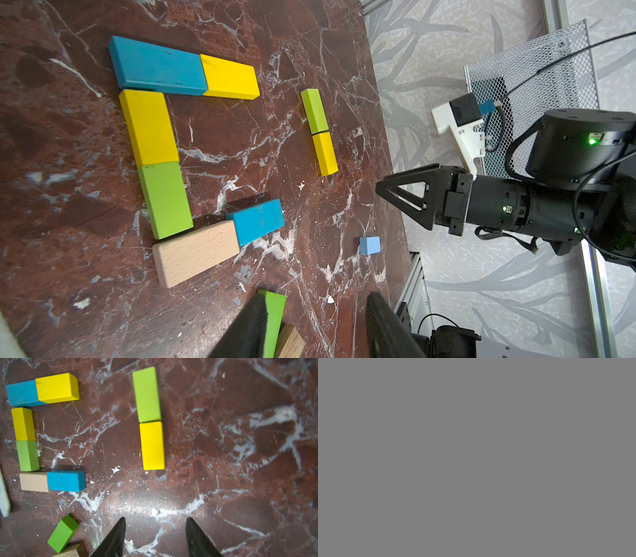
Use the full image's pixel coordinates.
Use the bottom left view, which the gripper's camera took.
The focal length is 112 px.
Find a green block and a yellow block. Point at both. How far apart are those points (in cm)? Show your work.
Green block: at (146, 394), depth ≈ 14.6 cm
Yellow block: at (152, 446), depth ≈ 15.3 cm
Difference in the image plane ≈ 6.2 cm
Depth difference = 15.3 - 14.6 = 0.7 cm
Total distance = √(difference in the image plane² + depth difference²) = √(6.2² + 0.7²) = 6.2 cm
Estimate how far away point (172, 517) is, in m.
0.177
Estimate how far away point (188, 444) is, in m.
0.160
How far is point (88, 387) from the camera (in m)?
0.174
